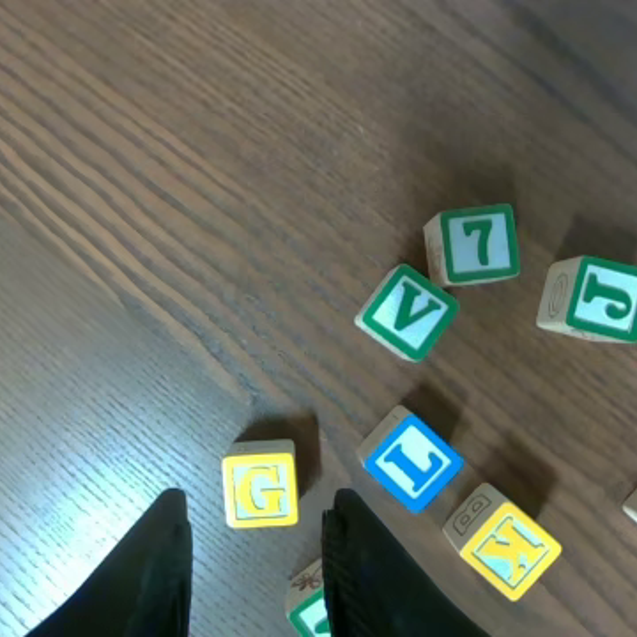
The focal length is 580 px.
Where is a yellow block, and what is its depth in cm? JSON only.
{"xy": [514, 549], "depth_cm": 23.1}
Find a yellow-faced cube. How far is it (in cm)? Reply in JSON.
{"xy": [257, 466], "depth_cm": 24.0}
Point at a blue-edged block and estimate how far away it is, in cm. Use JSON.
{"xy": [411, 460], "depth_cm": 23.5}
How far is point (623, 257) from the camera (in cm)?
25.9
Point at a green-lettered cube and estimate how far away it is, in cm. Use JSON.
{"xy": [411, 308], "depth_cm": 23.6}
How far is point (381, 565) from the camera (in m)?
0.068
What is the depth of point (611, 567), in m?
0.256
